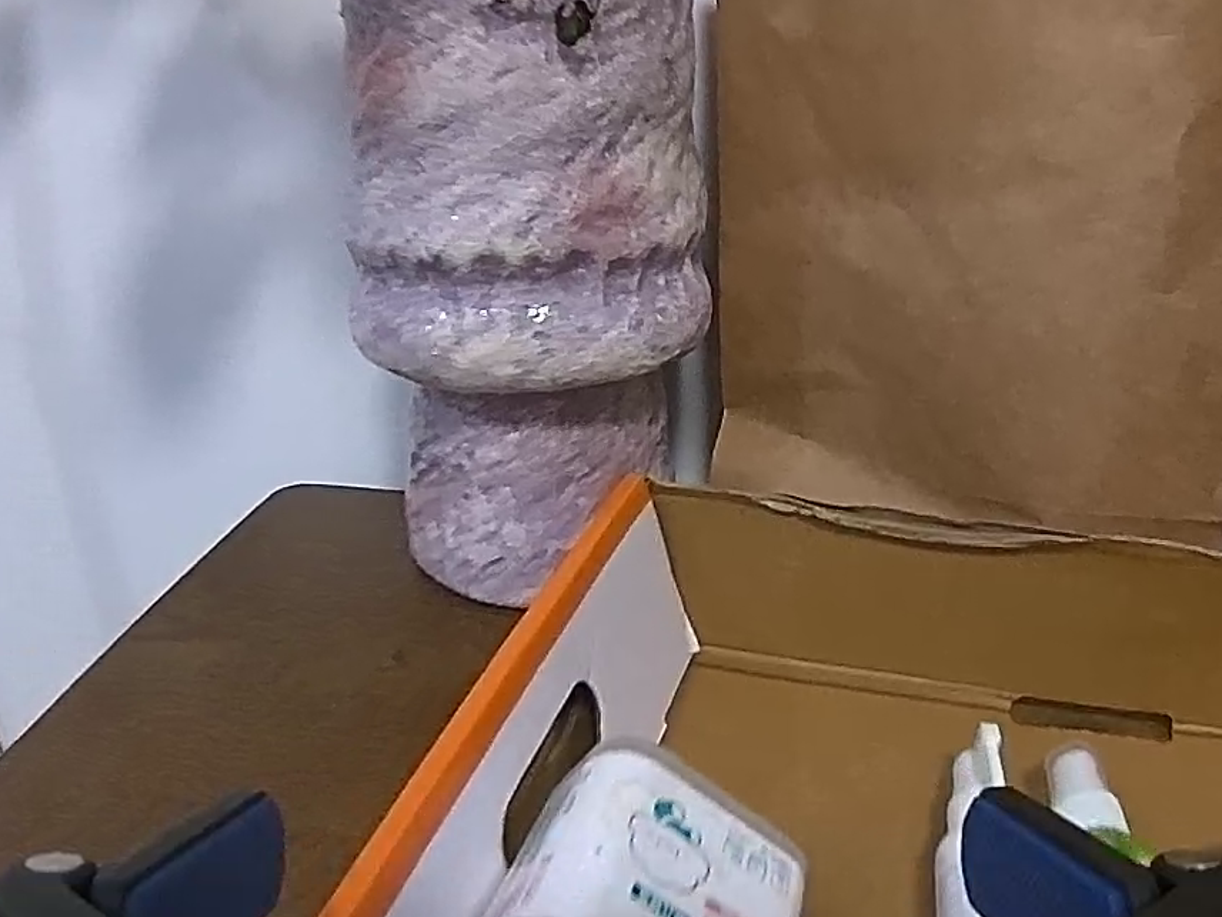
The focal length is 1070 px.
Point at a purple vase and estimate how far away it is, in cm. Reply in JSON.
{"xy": [524, 229], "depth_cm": 32.8}
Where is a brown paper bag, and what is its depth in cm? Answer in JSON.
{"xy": [991, 132], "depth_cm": 34.1}
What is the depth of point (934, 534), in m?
0.332
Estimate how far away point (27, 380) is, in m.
0.574
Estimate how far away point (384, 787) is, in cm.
32.5
